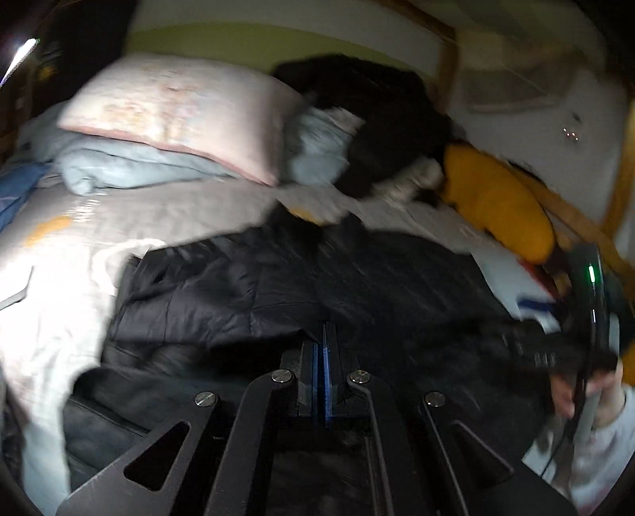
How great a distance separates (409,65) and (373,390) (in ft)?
4.37

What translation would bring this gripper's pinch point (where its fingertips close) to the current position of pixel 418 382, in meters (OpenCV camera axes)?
(0.091, 0.069, 0.055)

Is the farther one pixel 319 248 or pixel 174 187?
pixel 174 187

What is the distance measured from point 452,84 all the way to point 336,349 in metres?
1.45

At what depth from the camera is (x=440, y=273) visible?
0.34m

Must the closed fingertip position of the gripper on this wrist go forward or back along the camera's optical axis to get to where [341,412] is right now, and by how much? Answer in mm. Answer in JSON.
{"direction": "back", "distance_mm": 64}

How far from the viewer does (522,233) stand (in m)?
0.53

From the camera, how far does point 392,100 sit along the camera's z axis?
1.959ft

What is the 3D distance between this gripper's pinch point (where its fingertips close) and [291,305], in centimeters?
10.8

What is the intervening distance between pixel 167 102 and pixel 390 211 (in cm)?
61.9

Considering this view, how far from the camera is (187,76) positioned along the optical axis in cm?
39.7

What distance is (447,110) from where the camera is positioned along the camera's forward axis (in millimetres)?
971

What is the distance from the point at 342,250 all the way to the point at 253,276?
0.14m

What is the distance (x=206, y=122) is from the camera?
0.45 metres

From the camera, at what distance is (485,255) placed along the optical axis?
513 millimetres

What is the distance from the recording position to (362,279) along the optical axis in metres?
0.30

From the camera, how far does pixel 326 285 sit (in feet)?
0.92

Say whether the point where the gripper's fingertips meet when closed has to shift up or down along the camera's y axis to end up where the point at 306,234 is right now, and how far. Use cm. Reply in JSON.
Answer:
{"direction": "up", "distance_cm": 8.0}

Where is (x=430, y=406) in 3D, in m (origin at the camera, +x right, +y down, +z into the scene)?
(0.035, 0.043, 0.060)

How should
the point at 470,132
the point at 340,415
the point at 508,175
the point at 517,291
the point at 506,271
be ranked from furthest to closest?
the point at 470,132 > the point at 508,175 > the point at 506,271 > the point at 517,291 > the point at 340,415

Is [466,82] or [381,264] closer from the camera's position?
[381,264]

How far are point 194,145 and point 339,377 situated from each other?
0.58 metres

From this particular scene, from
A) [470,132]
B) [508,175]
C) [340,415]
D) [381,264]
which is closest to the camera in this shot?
[340,415]

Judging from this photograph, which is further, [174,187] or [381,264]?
[174,187]

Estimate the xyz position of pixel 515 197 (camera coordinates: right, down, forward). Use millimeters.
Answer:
(620, -213, 549)

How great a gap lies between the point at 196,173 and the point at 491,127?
1.19 metres

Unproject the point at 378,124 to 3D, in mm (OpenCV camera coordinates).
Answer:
(172, -388, 579)
